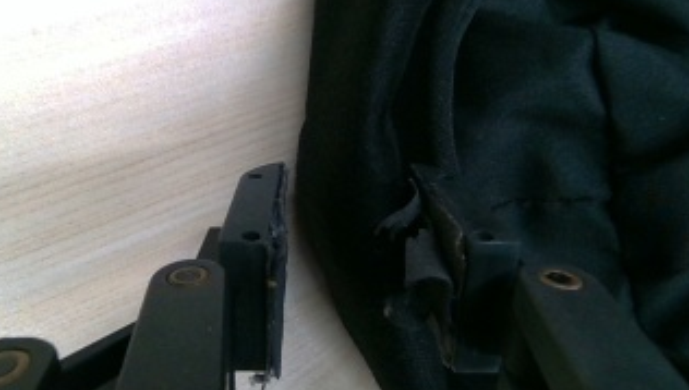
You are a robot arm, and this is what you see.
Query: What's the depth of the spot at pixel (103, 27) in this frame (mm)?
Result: 112
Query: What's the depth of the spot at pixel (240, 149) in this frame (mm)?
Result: 132
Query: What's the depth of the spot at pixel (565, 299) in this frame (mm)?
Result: 69
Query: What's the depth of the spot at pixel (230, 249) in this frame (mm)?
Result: 75
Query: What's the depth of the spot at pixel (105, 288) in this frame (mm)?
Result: 116
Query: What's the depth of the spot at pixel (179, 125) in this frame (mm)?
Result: 123
